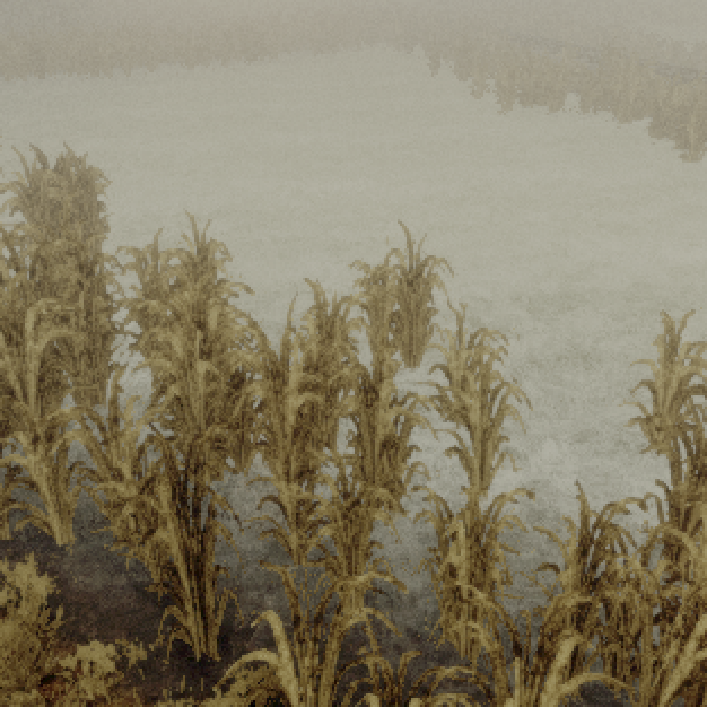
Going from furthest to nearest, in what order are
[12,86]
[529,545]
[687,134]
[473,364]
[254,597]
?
[12,86] > [687,134] > [473,364] > [529,545] > [254,597]

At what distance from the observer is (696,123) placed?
16.5m

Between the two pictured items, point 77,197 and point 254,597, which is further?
point 77,197

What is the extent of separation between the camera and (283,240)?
13406 mm

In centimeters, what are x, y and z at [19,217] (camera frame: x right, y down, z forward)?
(-656, -274, 1461)

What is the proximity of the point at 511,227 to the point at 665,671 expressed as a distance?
1080 centimetres

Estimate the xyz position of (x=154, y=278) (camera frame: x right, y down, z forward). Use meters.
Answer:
(-2.37, -0.94, 8.87)

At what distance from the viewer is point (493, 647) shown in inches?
149

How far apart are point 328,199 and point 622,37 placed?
83.2 feet

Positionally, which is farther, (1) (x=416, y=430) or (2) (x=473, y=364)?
(1) (x=416, y=430)

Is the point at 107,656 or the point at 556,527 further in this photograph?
the point at 556,527

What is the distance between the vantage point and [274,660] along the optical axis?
3.89 meters

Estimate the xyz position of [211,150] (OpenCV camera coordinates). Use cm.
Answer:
(-383, -562, 1972)

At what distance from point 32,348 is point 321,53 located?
34845 mm

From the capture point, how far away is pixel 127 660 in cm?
530

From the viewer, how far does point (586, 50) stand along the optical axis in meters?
31.9

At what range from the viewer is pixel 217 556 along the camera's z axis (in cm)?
617

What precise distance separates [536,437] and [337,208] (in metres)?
8.77

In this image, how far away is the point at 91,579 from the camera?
19.6 feet

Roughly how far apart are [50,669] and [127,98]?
25.2 m

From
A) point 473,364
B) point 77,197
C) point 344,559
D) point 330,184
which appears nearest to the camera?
point 344,559
